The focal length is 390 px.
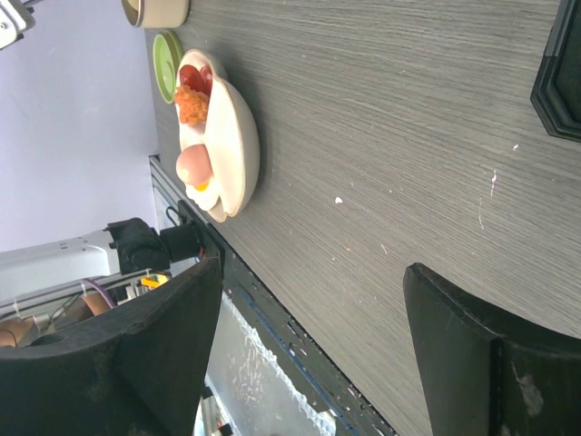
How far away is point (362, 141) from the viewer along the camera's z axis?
311 mm

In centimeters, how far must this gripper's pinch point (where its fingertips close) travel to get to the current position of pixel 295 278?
31.9

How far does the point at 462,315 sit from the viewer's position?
0.289ft

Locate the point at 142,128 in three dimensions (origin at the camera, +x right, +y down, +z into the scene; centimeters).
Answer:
(-32.8, -20.0, 90.4)

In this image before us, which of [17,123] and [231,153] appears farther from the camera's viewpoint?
[17,123]

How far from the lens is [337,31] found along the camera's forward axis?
0.307 metres

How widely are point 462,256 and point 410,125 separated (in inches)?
3.76

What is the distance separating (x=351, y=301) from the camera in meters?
0.376

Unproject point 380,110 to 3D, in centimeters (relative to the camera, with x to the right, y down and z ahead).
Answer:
(6.7, -7.9, 28.7)

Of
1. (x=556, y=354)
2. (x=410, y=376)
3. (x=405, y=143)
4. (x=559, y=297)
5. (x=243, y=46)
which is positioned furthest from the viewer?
(x=243, y=46)

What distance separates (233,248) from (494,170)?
17.74 inches

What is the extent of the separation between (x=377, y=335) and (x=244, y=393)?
48.8 centimetres

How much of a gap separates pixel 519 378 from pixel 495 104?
19.0 centimetres

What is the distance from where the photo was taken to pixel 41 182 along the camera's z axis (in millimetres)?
842

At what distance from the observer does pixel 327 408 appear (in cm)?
47.0

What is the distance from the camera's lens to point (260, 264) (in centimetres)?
54.5

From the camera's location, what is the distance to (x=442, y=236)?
0.867ft

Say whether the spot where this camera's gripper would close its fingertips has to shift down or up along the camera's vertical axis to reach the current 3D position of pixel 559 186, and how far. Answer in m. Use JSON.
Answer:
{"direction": "up", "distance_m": 0.036}

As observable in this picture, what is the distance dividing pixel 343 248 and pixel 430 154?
0.138 meters

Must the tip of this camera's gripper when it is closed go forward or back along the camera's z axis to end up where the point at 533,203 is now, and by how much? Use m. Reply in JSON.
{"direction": "forward", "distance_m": 0.056}

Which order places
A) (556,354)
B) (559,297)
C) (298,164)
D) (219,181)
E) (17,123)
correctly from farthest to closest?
(17,123) → (219,181) → (298,164) → (559,297) → (556,354)

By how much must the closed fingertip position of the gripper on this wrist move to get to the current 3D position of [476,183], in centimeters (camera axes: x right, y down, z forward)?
(10.6, -4.1, 8.4)

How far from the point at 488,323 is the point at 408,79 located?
21.4 centimetres

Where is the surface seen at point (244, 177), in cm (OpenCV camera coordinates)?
(-4.9, -4.4, 43.8)

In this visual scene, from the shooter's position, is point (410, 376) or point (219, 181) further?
point (219, 181)

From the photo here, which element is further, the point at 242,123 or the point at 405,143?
the point at 242,123

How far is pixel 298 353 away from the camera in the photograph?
0.507 metres
